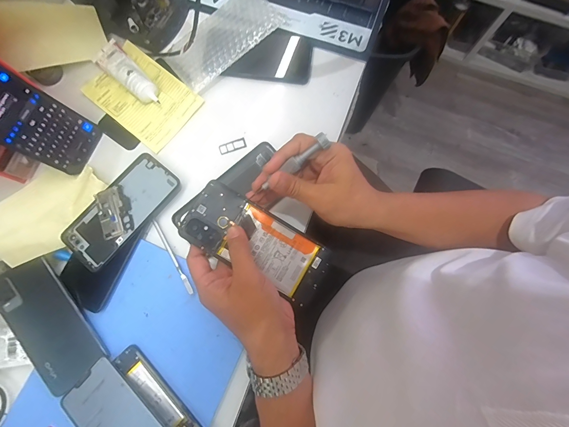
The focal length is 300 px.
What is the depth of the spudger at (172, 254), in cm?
37.5
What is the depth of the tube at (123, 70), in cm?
42.4
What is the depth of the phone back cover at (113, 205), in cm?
38.9
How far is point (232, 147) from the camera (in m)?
0.414
